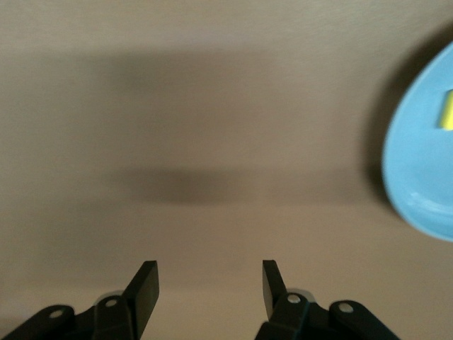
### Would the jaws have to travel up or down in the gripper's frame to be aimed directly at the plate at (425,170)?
up

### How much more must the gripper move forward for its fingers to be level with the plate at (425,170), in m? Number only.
0.081

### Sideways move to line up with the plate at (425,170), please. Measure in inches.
7.3 to the right

